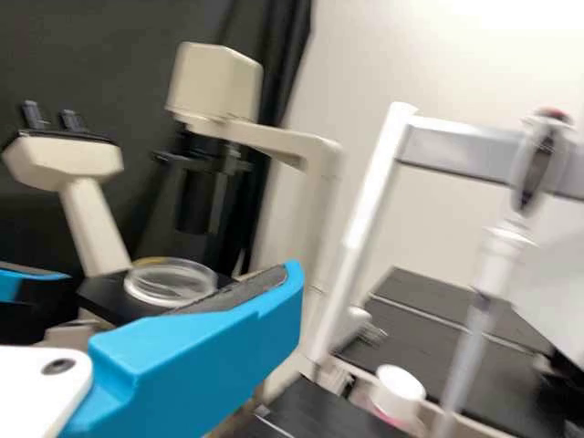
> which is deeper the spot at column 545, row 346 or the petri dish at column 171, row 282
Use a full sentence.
In this photo, of the spot at column 545, row 346 and the petri dish at column 171, row 282, the more distant one is the spot at column 545, row 346.
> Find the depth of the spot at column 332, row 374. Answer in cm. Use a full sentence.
In this image, the depth of the spot at column 332, row 374 is roughly 45.7 cm.
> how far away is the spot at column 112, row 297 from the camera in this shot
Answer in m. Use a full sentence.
The spot at column 112, row 297 appears at a camera distance of 0.398 m.
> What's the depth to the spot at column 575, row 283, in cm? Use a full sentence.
Measured from the camera, the spot at column 575, row 283 is 50.0 cm away.
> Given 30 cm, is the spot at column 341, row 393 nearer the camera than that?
nope
